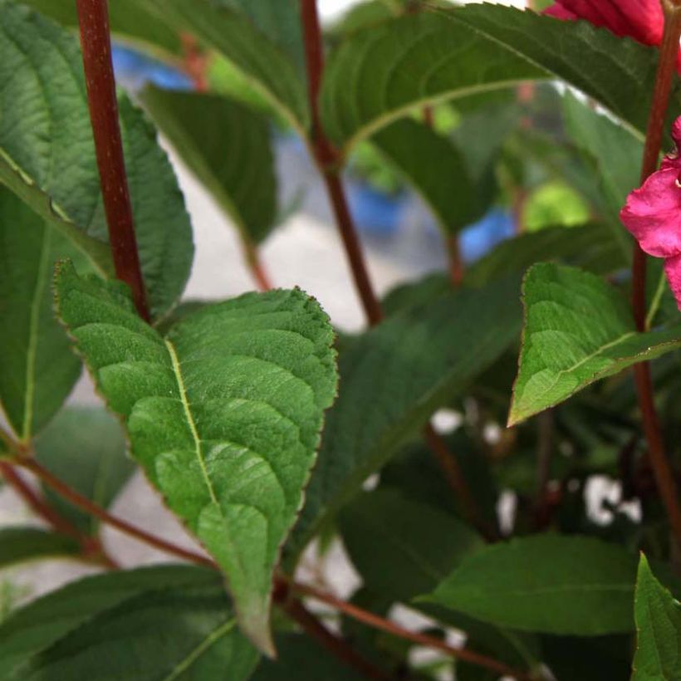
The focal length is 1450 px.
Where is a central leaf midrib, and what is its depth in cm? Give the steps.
Position in the image: (190, 419)
Edges: (165, 340), (217, 504)
Apparent size = √((217 − 165)² + (504 − 340)²) = 172 px
Physical size ≈ 2.9 cm
Distance = focal length × physical size ÷ apparent size = 1450 × 2.9 ÷ 172 = 24.4 cm
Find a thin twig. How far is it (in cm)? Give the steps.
Position in the image: (278, 586)
Edges: (0, 470), (523, 678)
Apparent size = √((523 − 0)² + (678 − 470)²) = 563 px
Physical size ≈ 12.6 cm
Distance = focal length × physical size ÷ apparent size = 1450 × 12.6 ÷ 563 = 32.5 cm
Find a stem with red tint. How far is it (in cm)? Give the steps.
Position in the image: (109, 516)
Edges: (16, 462), (213, 566)
Apparent size = √((213 − 16)² + (566 − 462)²) = 223 px
Physical size ≈ 4.9 cm
Distance = focal length × physical size ÷ apparent size = 1450 × 4.9 ÷ 223 = 31.9 cm
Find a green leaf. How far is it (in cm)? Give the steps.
Position in the image: (216, 416)
Edges: (66, 263), (269, 649)
Apparent size = √((269 − 66)² + (649 − 263)²) = 436 px
Physical size ≈ 7.1 cm
Distance = focal length × physical size ÷ apparent size = 1450 × 7.1 ÷ 436 = 23.6 cm
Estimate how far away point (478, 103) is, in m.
0.462
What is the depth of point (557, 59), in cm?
27.0
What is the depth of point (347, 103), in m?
0.345
